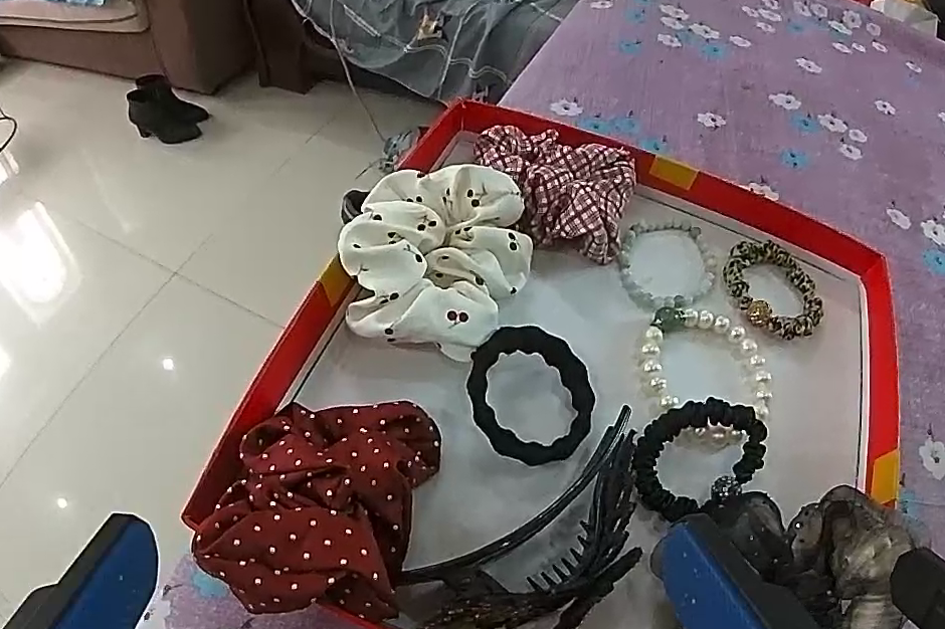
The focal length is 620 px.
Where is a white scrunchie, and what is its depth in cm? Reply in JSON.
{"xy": [429, 245], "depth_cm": 26.3}
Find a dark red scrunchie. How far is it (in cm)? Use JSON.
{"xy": [313, 521], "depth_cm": 18.2}
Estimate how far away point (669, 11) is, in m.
0.464
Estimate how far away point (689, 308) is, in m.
0.270
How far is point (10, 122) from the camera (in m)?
1.893
